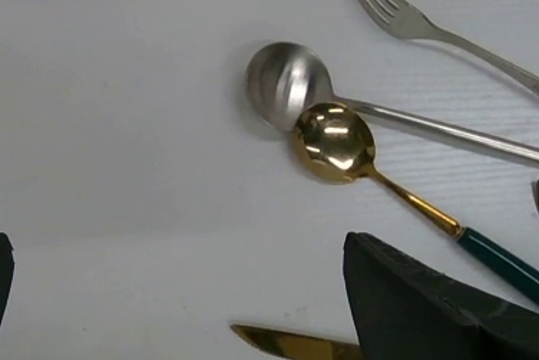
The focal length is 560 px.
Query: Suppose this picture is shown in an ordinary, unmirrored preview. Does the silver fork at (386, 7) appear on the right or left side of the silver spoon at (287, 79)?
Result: right
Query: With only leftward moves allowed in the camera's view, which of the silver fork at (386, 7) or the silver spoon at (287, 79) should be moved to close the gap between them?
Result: the silver fork
